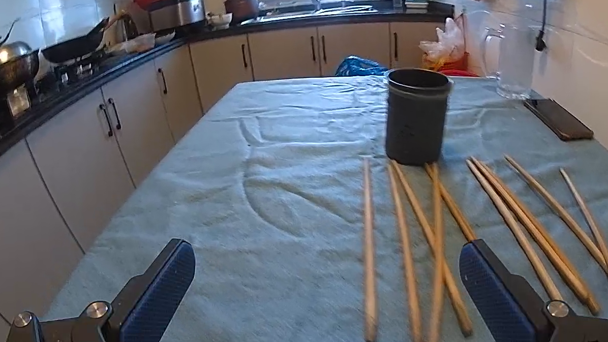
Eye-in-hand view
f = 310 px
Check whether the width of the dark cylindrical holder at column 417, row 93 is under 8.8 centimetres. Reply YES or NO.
YES

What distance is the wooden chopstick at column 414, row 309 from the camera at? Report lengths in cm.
19.5 centimetres

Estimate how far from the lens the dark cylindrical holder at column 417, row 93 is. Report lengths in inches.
12.9 inches

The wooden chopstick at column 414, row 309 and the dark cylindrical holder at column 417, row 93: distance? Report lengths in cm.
22.2 centimetres

